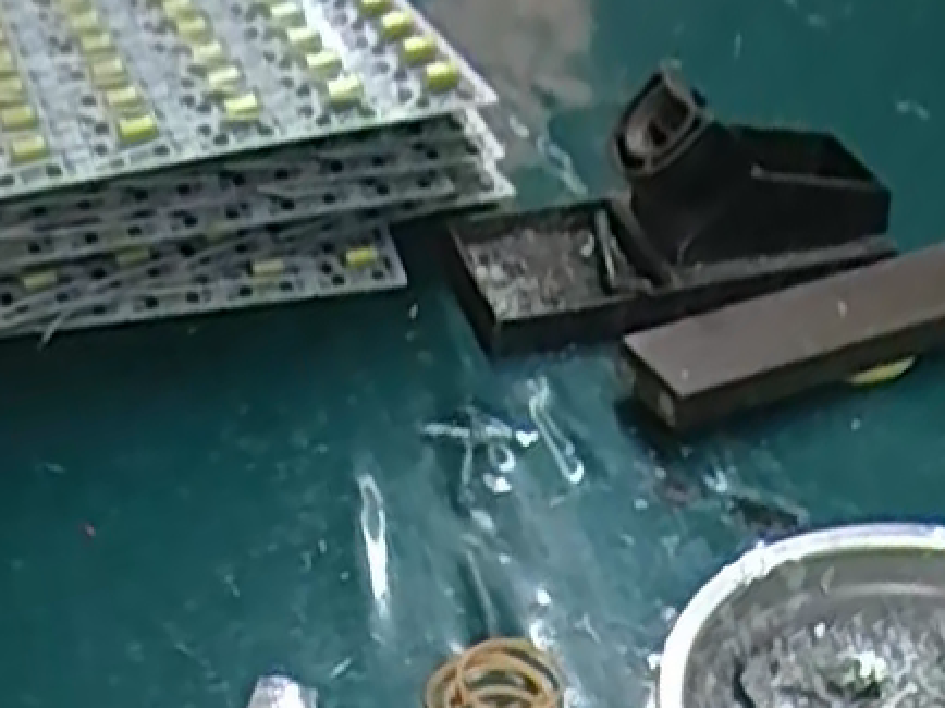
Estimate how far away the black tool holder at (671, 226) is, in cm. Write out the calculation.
Endpoints: (455, 294), (872, 173)
Physical span ≈ 14.8 cm
Apparent span = √((872 − 455)² + (294 − 173)²) = 434 px
Focal length ≈ 1380 px
Depth = focal length × physical span / apparent span = 1380 × 14.8 / 434 = 47.1 cm
